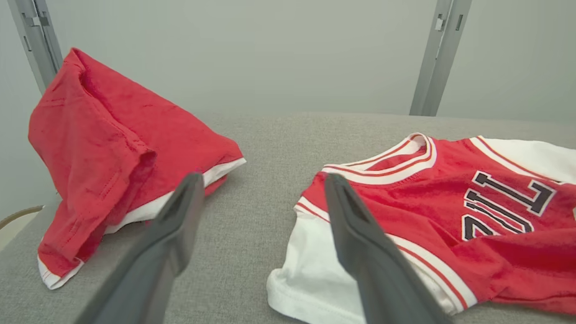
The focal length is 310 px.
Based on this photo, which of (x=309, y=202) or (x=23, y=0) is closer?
(x=309, y=202)

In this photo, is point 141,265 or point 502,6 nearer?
point 141,265

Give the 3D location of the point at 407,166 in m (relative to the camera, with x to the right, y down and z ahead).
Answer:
(0.124, 0.005, 0.333)

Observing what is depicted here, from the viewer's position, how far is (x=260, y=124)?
0.484m

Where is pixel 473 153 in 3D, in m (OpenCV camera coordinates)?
(0.226, -0.010, 0.396)

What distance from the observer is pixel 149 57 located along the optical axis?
2.584 ft

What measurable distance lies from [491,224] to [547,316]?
0.251ft

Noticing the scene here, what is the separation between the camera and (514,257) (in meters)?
0.256

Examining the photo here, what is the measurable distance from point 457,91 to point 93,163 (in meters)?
0.880

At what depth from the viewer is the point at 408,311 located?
0.062 metres

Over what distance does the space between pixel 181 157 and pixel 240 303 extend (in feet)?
0.460

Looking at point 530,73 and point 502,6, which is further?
point 530,73

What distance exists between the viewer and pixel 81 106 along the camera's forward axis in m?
0.235

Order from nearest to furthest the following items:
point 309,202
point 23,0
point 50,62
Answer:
point 309,202, point 23,0, point 50,62

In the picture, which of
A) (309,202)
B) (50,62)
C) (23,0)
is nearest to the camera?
(309,202)

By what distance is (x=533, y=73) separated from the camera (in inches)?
32.21

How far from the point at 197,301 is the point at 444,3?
820 mm

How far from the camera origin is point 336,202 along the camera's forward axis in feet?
0.307

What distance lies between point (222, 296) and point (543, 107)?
996mm

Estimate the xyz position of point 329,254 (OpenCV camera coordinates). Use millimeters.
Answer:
(31, 71, 235)

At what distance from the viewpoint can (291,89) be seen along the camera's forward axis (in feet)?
2.744

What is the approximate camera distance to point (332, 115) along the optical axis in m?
0.534

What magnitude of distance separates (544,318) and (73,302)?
35.9 centimetres
